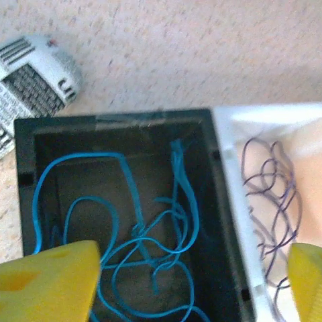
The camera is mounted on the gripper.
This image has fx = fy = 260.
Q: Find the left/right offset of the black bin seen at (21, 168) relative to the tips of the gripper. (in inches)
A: Left 3.5 in.
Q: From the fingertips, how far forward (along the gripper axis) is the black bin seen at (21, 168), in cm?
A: 4.9 cm.
